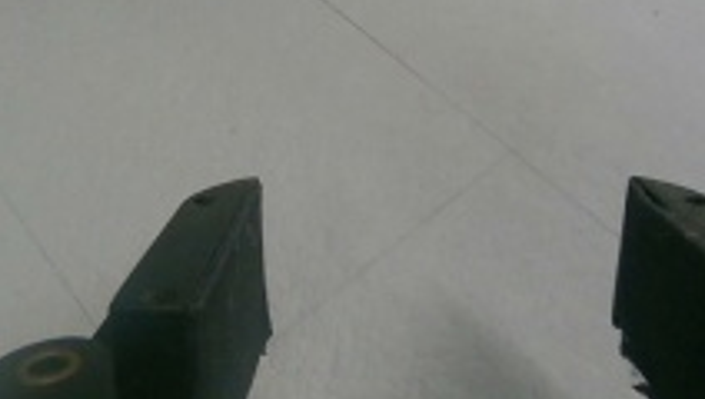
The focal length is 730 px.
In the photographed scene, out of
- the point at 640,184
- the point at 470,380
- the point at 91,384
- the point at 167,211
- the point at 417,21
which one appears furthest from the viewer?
the point at 417,21

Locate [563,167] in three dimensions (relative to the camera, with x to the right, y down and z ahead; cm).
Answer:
(4.8, -0.7, 16.1)

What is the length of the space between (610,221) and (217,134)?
9.0 centimetres

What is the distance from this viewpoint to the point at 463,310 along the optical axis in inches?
5.66

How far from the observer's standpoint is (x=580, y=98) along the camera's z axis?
17.1cm

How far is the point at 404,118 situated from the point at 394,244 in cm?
3.4

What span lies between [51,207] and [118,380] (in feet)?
0.329

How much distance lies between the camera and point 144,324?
0.234 ft

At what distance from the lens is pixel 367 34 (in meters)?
0.185

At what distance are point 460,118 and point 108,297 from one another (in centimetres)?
8.7

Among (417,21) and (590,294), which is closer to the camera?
(590,294)

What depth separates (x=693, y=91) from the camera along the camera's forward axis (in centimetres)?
17.1

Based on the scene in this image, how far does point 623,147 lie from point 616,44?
0.107ft

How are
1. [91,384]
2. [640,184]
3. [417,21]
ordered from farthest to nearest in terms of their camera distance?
1. [417,21]
2. [640,184]
3. [91,384]

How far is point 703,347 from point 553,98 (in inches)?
4.04

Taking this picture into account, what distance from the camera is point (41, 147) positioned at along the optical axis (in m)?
0.171

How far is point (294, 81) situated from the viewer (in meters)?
0.178

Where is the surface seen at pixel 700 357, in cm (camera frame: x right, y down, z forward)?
(3.9, 1.8, 7.9)

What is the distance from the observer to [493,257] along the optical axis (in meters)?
0.150

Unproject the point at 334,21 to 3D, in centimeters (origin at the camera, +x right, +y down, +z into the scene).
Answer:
(-0.4, -4.7, 18.9)

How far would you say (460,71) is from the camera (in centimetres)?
17.7

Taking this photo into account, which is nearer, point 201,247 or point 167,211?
point 201,247

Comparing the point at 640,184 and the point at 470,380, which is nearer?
the point at 640,184
